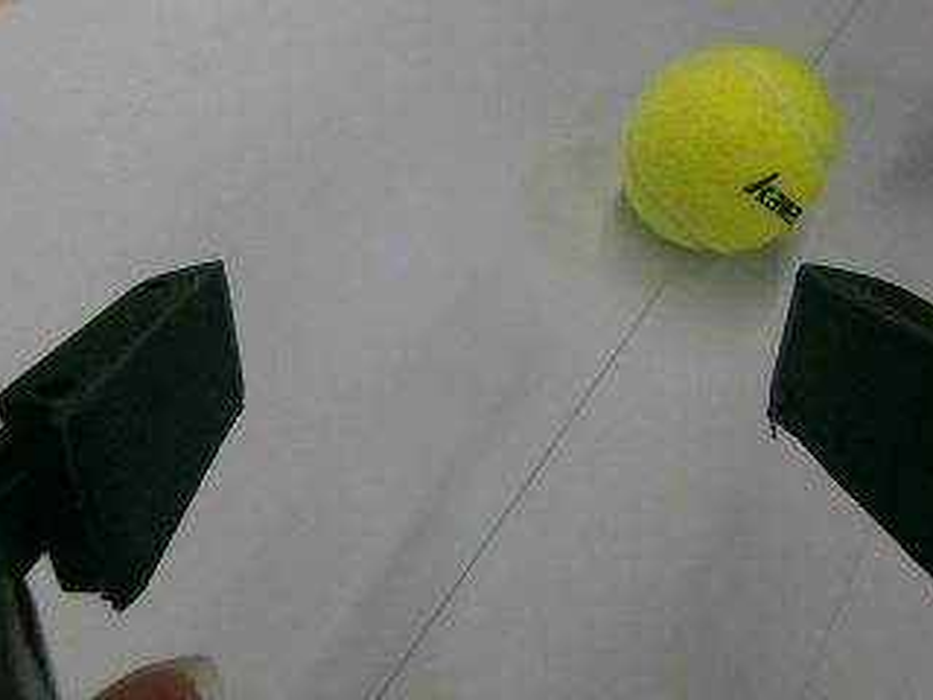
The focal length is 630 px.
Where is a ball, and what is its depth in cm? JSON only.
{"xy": [730, 144], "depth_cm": 18.2}
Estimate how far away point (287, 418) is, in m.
0.193
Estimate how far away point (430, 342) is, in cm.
20.8
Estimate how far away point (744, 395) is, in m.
0.207
